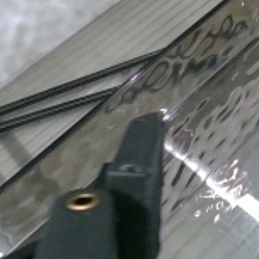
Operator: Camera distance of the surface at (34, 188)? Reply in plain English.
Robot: By my estimate, the surface at (34, 188) is 167 mm from the camera.
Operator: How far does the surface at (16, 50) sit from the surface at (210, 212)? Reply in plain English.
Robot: The surface at (16, 50) lies at a distance from the surface at (210, 212) of about 199 mm.
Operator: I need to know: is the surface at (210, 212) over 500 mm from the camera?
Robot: no
